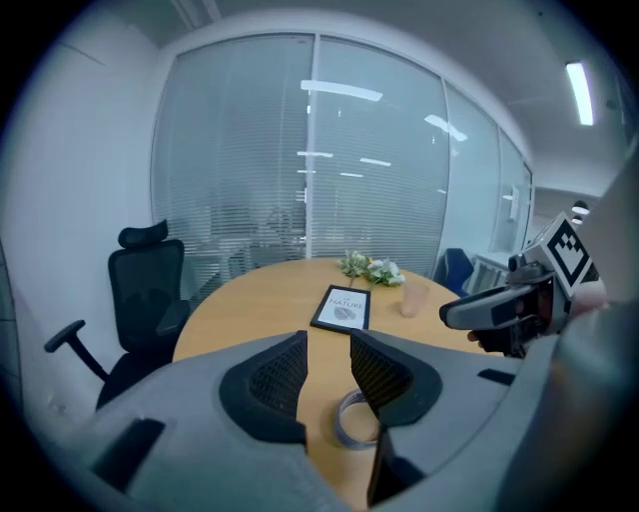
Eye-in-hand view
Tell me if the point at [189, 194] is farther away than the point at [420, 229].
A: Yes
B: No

B: No

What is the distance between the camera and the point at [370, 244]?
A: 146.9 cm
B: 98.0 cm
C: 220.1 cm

B: 98.0 cm

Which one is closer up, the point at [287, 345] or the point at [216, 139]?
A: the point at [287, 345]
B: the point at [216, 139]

A: the point at [287, 345]

